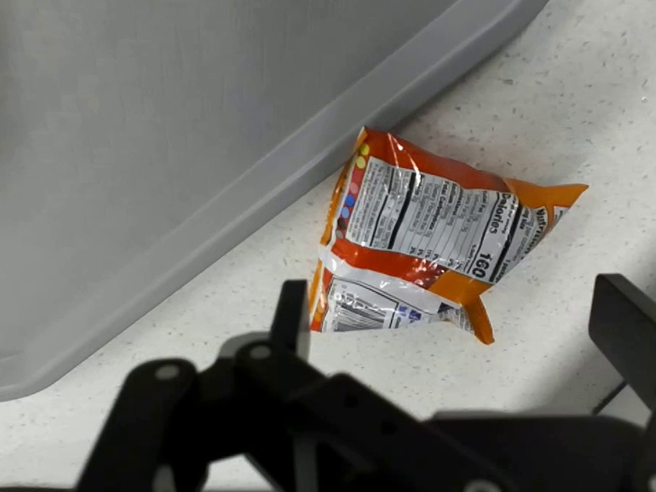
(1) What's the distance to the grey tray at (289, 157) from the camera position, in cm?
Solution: about 24.2 centimetres
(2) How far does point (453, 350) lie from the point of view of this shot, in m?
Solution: about 0.365 metres
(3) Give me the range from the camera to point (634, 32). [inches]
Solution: about 9.0 inches
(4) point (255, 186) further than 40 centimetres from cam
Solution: no
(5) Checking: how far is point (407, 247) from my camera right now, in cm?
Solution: about 24.4 centimetres
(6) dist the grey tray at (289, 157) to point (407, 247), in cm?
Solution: about 6.9 centimetres
